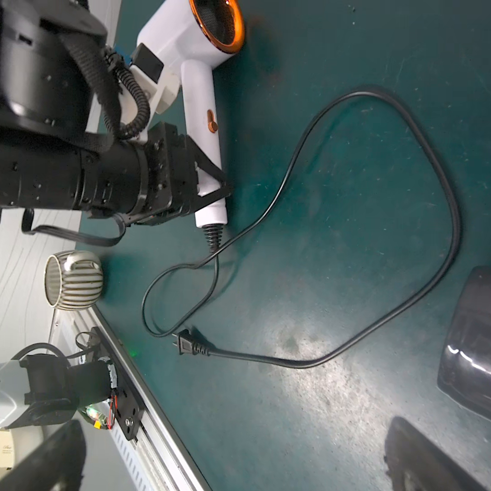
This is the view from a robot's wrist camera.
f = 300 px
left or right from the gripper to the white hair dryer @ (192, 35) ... Left.
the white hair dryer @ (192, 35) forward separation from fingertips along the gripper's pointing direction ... 11.3 inches.
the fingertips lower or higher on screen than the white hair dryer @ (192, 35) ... Lower.
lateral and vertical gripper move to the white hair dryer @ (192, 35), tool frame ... Left by 1.6 inches; up by 5.5 inches.
